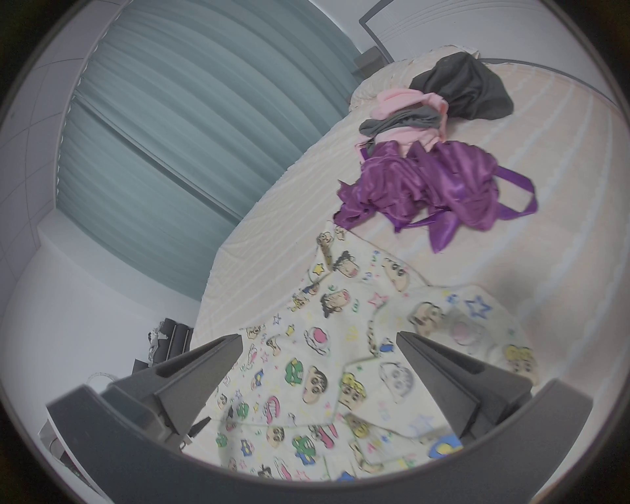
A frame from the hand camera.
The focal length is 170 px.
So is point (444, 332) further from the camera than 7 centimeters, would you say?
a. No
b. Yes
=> b
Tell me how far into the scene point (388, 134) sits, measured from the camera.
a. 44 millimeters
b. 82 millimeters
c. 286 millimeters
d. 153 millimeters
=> c
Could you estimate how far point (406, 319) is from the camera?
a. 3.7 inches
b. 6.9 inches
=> b
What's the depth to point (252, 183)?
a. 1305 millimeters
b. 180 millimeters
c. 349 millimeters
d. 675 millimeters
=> a
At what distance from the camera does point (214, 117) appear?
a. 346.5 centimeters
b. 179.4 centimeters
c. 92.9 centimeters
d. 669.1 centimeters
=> c
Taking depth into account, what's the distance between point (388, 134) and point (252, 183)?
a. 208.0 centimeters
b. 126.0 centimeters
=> b
